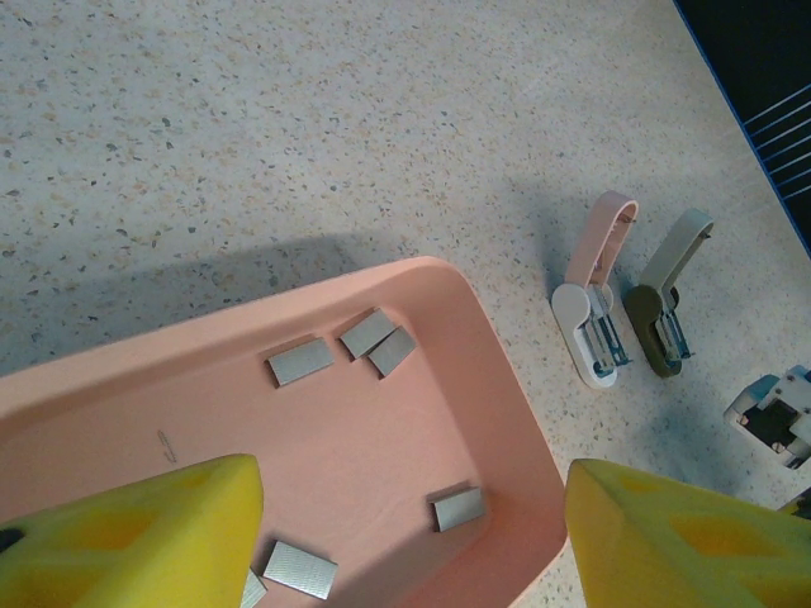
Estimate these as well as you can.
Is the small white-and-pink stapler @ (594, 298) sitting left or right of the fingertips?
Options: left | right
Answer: right
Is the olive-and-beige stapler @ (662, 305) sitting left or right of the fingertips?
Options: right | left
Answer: right
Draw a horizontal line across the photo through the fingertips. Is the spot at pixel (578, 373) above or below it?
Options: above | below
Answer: above
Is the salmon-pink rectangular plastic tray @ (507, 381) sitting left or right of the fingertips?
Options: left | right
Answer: right
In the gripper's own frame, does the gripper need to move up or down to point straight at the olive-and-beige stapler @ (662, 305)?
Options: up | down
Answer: down
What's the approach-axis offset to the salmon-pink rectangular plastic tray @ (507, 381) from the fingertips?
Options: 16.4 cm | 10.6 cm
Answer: 10.6 cm
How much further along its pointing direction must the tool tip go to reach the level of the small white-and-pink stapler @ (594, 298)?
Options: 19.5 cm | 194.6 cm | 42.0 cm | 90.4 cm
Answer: 19.5 cm
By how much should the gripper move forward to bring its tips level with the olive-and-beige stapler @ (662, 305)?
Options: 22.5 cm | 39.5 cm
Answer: 22.5 cm
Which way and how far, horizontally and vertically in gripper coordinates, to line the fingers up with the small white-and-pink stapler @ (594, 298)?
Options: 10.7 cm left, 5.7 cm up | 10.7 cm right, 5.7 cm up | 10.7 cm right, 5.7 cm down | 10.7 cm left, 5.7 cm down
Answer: 10.7 cm right, 5.7 cm down
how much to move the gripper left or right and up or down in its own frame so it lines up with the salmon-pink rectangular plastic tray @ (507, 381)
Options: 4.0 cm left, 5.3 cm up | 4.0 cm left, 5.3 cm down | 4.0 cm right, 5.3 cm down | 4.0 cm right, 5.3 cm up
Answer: 4.0 cm right, 5.3 cm down
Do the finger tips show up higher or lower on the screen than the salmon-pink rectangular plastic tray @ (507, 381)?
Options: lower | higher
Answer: lower
